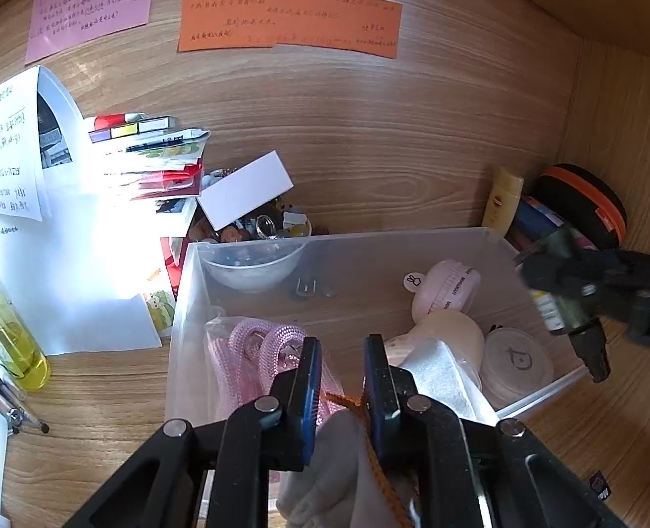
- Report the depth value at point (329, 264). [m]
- 0.242m
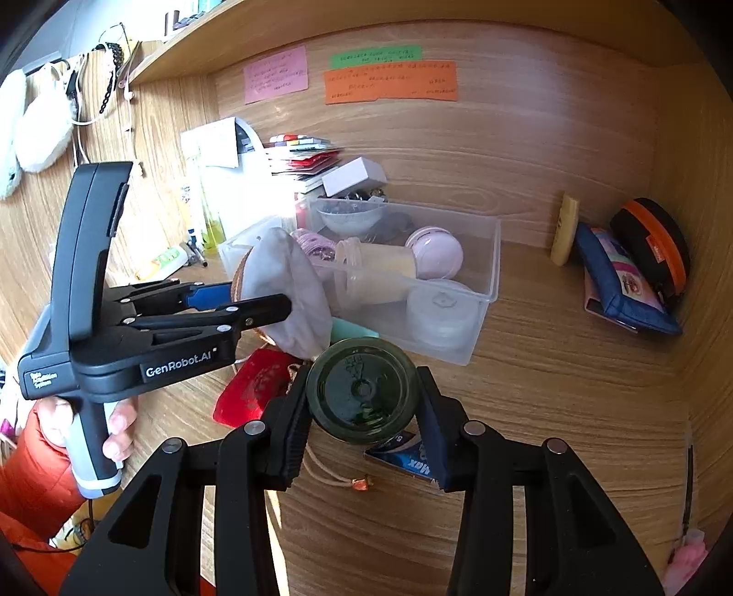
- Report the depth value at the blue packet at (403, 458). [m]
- 0.157m
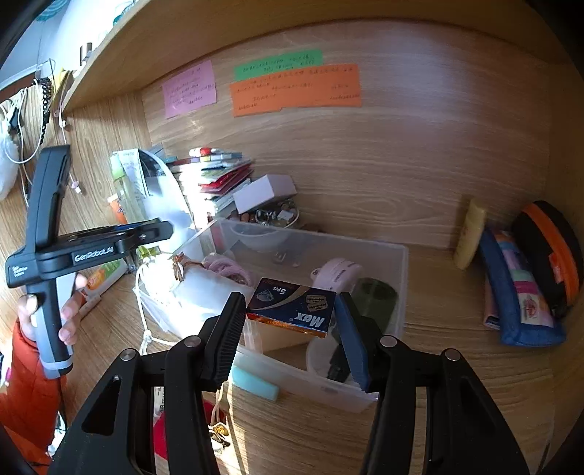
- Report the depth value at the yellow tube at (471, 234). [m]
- 0.232m
